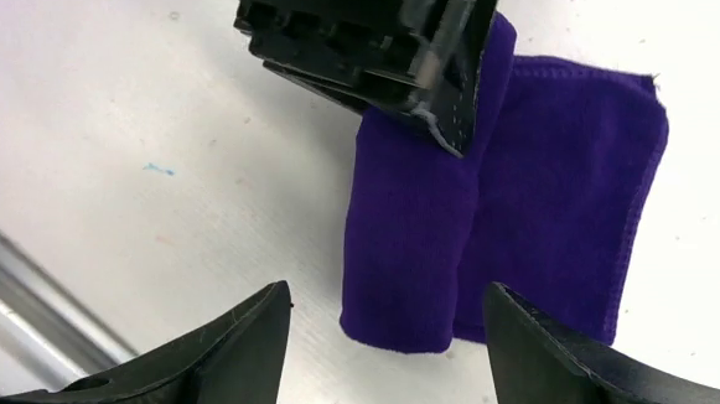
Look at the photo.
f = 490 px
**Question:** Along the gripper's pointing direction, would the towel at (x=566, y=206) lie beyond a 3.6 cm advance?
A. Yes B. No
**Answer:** A

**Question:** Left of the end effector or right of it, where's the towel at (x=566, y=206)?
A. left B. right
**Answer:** B

